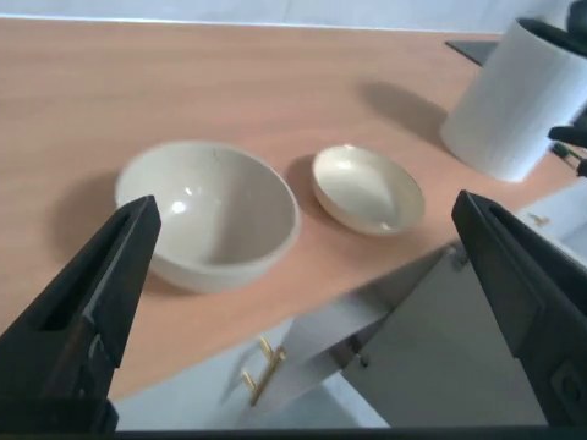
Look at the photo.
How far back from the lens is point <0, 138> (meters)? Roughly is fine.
0.36 m

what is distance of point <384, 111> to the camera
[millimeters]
678 mm

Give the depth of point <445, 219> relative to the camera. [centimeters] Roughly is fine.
48 cm

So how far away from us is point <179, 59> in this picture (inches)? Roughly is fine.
24 in

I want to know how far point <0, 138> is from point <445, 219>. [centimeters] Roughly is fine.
48 cm

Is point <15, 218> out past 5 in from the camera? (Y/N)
Y

